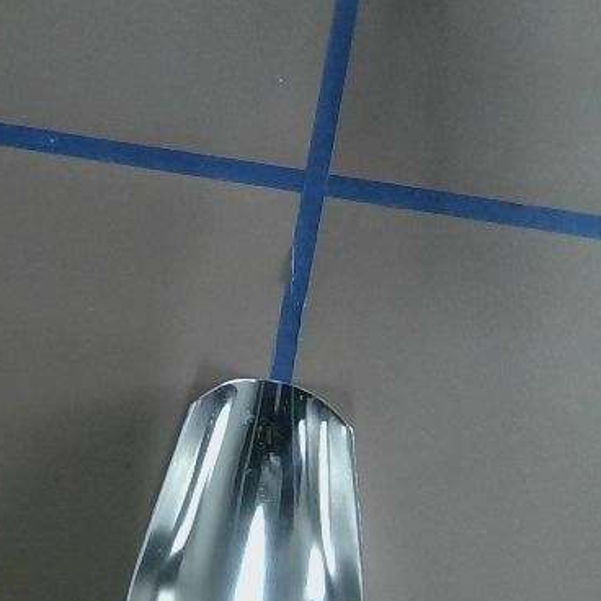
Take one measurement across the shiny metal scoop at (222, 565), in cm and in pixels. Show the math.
Physical size ≈ 9.3 cm
Opposite edges: (138, 565), (360, 565)
Apparent size = 360 - 138 = 222 px
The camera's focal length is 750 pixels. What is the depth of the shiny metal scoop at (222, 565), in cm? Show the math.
Distance = focal length × physical size / apparent size = 750 × 9.3 / 222 = 31.4 cm
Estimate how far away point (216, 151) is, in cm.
33.0
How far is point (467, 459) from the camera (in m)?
0.332
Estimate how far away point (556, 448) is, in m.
0.330
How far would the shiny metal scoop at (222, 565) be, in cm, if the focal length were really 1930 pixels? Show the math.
Distance = focal length × physical size / apparent size = 1930 × 9.3 / 222 = 80.9 cm
